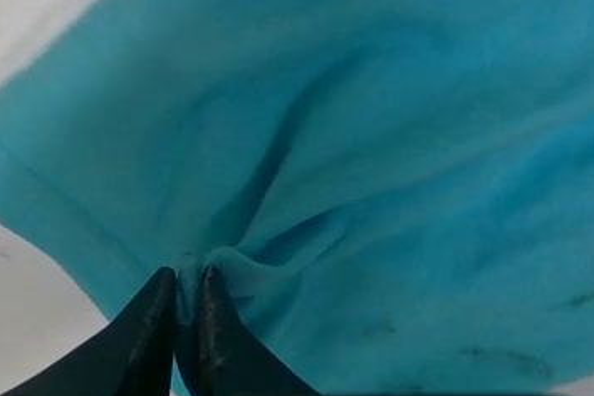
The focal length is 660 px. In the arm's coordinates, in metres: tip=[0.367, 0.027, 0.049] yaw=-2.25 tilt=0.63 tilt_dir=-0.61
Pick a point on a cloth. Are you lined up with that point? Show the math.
Cloth: pixel (422, 88)
Spot straight below the gripper: (195, 239)
Offset right in the image ≈ 0.056 m
Offset up in the image ≈ 0.042 m
Image right, in the arm's axes = (cos(yaw), sin(yaw)) = (cos(-2.25), sin(-2.25)) = (-0.628, -0.778)
Image up, in the arm's axes = (-sin(yaw), cos(yaw)) = (0.778, -0.628)
Move = offset right × image right + offset up × image up = 0.056 × (-0.628, -0.778) + 0.042 × (0.778, -0.628) = (-0.002, -0.070) m
New position = tip + move = (0.367, 0.027) + (-0.002, -0.070) = (0.365, -0.043) m
Distance to move = √((-0.002)² + (-0.070)²) = 0.070 m
Lined up (within 0.02 m)? 0.070 ≥ 0.02, so no
